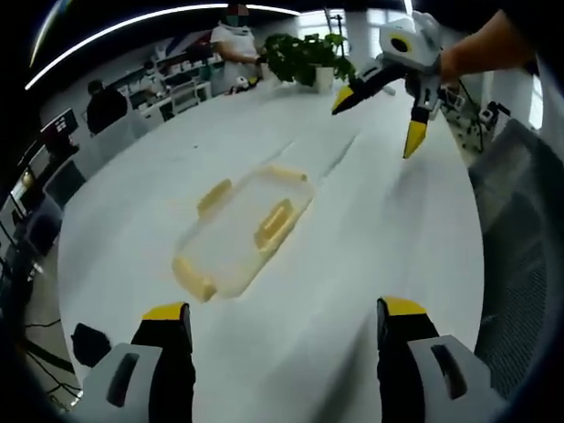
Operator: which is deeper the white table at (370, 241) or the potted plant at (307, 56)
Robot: potted plant
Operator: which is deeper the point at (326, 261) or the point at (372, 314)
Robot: point at (326, 261)
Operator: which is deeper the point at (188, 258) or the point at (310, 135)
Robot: point at (310, 135)
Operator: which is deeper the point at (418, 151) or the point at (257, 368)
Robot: point at (418, 151)
